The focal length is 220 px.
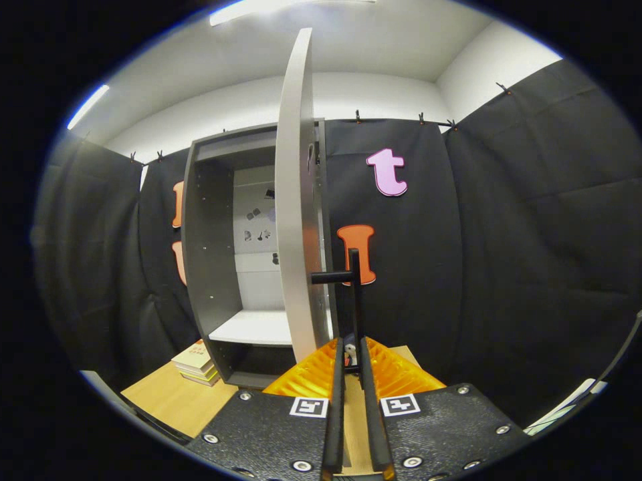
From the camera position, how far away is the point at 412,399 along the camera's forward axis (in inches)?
2.14

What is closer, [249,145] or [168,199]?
[249,145]

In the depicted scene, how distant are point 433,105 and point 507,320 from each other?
1.432 metres

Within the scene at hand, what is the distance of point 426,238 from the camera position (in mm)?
892

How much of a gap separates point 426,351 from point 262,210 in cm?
104.3

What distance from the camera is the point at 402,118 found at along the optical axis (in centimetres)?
97.9

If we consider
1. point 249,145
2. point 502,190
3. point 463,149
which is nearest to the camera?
point 249,145

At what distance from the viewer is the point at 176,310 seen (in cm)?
94.2

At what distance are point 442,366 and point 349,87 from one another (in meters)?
1.934

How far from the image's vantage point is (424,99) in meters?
0.991

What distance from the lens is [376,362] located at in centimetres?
9.8

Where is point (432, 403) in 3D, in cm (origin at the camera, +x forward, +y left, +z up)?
(4.9, -3.7, -6.8)

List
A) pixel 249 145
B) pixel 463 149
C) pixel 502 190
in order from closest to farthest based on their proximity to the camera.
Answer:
1. pixel 249 145
2. pixel 502 190
3. pixel 463 149

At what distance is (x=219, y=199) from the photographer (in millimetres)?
658

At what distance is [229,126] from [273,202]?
0.793m

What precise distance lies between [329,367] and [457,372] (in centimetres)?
123.1

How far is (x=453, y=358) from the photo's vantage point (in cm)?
82.7

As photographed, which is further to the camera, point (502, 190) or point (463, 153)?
point (463, 153)

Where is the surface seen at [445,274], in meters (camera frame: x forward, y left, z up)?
(0.861, -0.558, -0.173)

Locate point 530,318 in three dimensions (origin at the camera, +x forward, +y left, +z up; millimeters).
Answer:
(481, -779, -336)

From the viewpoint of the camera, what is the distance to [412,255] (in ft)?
2.949

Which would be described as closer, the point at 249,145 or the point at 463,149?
the point at 249,145

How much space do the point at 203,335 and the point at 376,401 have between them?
559 millimetres
